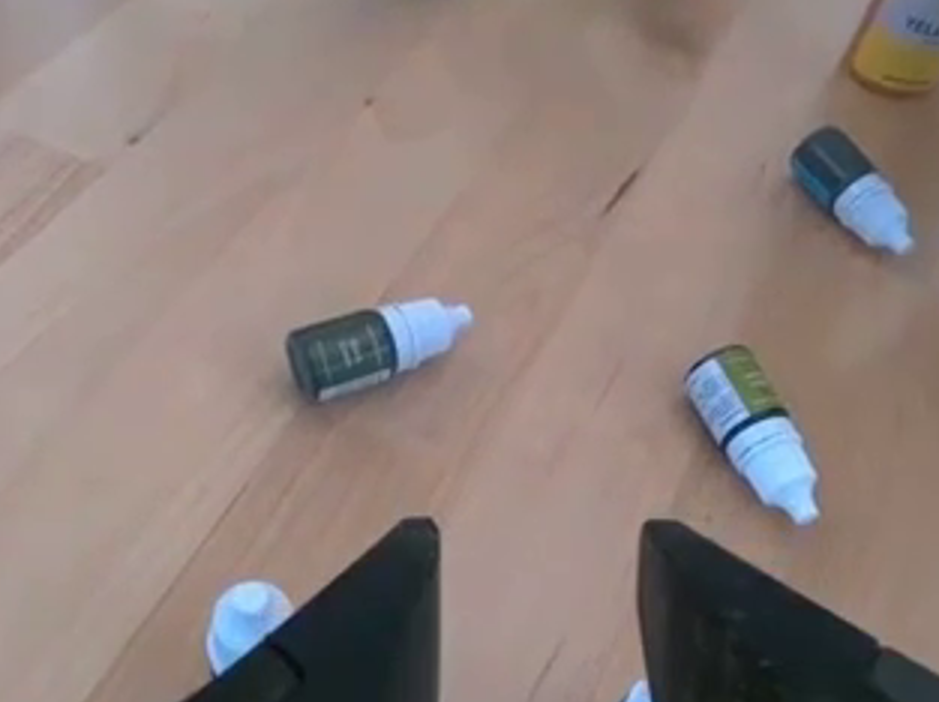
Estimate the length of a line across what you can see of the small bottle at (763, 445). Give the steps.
True span ≈ 4.8 cm
Edge pixels: (709, 358), (810, 521)
Span in the image = √((810 − 709)² + (521 − 358)²) = 192 px
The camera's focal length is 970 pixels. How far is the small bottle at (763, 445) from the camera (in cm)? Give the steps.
Distance = focal length × true span ÷ span in the image = 970 × 4.8 ÷ 192 = 24.2 cm
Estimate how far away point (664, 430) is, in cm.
25.4
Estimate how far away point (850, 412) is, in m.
0.27
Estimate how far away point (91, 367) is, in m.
0.24
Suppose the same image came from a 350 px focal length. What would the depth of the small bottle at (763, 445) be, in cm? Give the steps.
Distance = focal length × true span ÷ span in the image = 350 × 4.8 ÷ 192 = 8.8 cm
